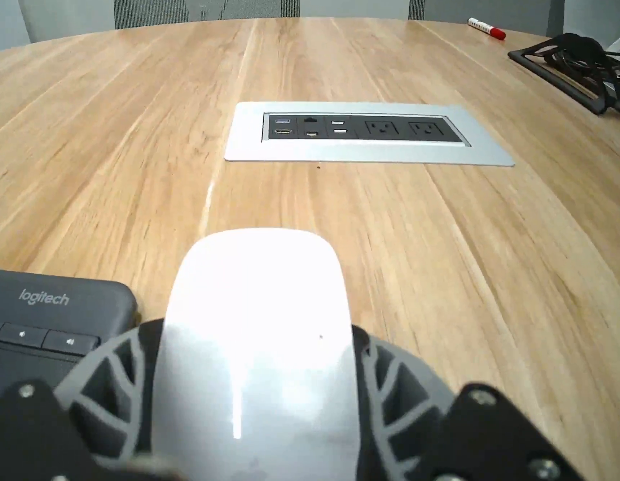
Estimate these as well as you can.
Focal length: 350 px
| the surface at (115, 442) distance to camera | 6 centimeters. |
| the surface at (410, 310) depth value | 19 centimeters. |
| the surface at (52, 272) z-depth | 18 centimeters. |
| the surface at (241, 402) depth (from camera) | 10 centimeters. |
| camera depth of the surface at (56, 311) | 14 centimeters. |
